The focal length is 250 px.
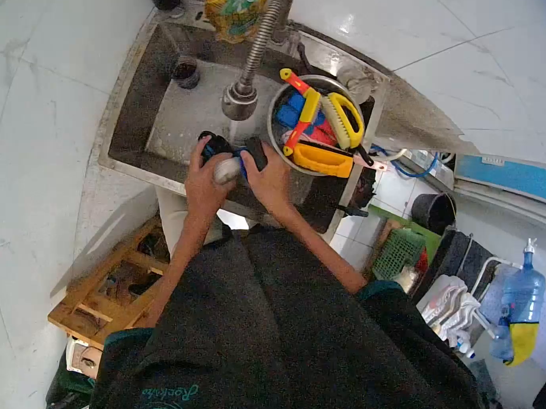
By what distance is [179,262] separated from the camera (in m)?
0.398

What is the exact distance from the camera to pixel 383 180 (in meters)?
1.363

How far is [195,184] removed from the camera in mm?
429

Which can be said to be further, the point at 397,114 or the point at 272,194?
the point at 397,114

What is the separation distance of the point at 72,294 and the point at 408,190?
170.0 centimetres

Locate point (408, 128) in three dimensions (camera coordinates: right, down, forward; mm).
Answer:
(540, -295, 824)

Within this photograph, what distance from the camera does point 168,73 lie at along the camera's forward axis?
551mm

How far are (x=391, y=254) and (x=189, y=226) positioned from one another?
1154mm

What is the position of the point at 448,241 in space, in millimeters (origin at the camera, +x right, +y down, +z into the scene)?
(685, 136, 754)

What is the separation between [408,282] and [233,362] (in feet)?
2.512

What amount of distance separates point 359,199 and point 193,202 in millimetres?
1092

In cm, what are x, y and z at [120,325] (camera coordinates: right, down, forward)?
(-37.2, 30.7, 46.8)

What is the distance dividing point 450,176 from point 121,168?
1668 mm

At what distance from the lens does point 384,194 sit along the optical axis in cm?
138.5

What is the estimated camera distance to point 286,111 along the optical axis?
483 millimetres

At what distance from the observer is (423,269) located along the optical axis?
2.587 feet

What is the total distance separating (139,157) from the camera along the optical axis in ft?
1.937

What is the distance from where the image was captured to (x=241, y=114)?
320 mm

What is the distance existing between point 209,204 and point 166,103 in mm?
397
